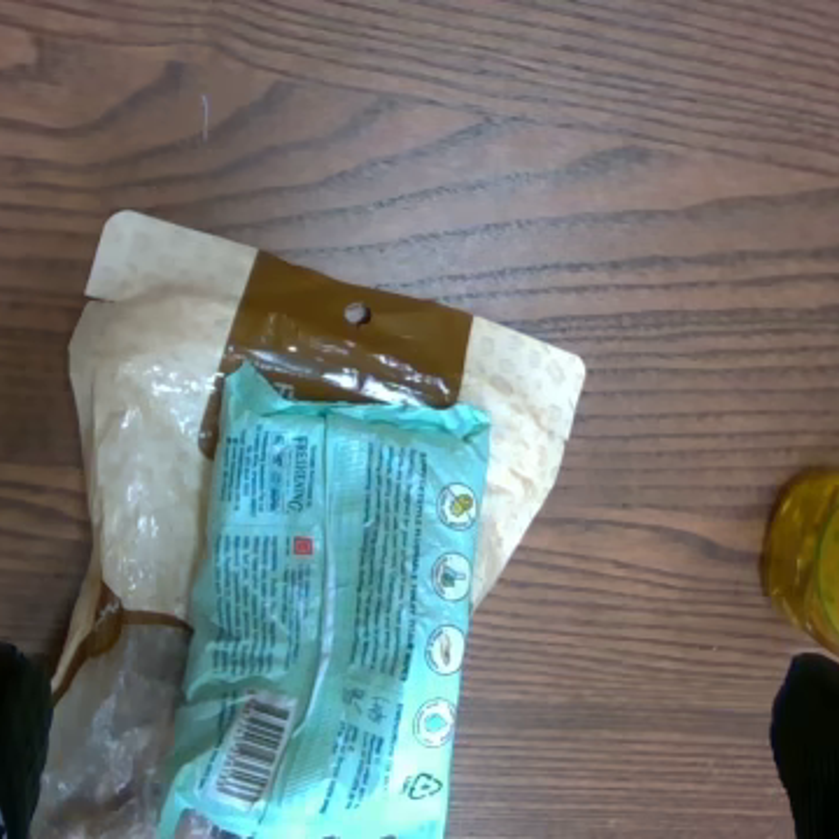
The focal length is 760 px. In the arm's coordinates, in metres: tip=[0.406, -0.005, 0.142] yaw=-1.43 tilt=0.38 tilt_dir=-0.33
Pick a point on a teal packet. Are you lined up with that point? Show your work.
Teal packet: at (343, 504)
Spot straight below the gripper: (325, 500)
Error right in the image ≈ 0.004 m
Error up in the image ≈ -0.002 m
Image right, in the arm's axes = (cos(yaw), sin(yaw)) = (cos(-1.43), sin(-1.43)) = (0.140, -0.990)
Image up, in the arm's axes = (-sin(yaw), cos(yaw)) = (0.990, 0.140)
Move = error right × image right + error up × image up = 0.004 × (0.140, -0.990) + (-0.002) × (0.990, 0.140) = (-0.001, -0.004) m
New position = tip + move = (0.406, -0.005) + (-0.001, -0.004) = (0.405, -0.009) m
Distance to move = √((-0.001)² + (-0.004)²) = 0.004 m
Lined up (within 0.02 m)? 0.004 < 0.02, so yes
